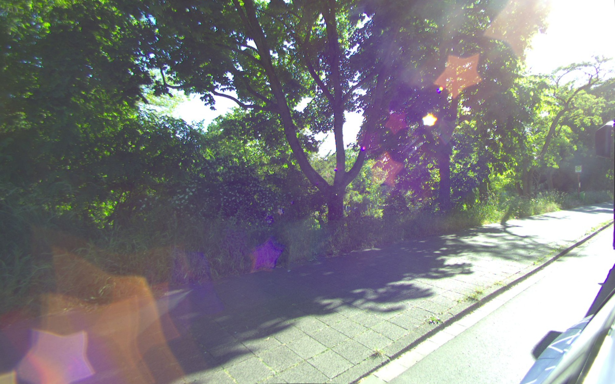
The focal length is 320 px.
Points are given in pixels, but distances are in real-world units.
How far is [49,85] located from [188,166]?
297 cm

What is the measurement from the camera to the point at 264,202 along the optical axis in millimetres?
8374

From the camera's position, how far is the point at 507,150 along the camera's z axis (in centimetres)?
1306

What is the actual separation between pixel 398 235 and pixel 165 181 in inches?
229

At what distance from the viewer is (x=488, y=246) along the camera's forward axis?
7314mm

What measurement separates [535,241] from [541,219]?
5.79m

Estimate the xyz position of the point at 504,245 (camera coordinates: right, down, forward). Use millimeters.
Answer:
(4705, 1284, 7442)

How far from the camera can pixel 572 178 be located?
3354 cm

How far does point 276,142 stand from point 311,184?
4.35 metres

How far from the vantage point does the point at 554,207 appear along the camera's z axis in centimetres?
1776

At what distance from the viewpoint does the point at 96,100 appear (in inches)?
306

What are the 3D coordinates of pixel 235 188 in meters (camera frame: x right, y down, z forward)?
(-1.79, 0.01, 8.36)

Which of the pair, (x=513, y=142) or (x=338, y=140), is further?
(x=513, y=142)

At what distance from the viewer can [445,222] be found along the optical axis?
30.9ft

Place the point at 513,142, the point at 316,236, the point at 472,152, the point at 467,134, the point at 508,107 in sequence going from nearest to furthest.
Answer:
the point at 316,236
the point at 508,107
the point at 513,142
the point at 467,134
the point at 472,152

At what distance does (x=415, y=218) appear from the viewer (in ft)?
31.6

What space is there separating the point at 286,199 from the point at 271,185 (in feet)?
2.80

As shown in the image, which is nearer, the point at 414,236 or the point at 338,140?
the point at 414,236

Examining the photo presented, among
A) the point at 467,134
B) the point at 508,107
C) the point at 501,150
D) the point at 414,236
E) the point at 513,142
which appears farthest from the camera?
the point at 467,134

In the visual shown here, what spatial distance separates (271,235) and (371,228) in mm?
2792

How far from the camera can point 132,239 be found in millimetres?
4656

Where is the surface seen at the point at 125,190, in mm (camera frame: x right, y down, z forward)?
(-4508, 61, 8040)
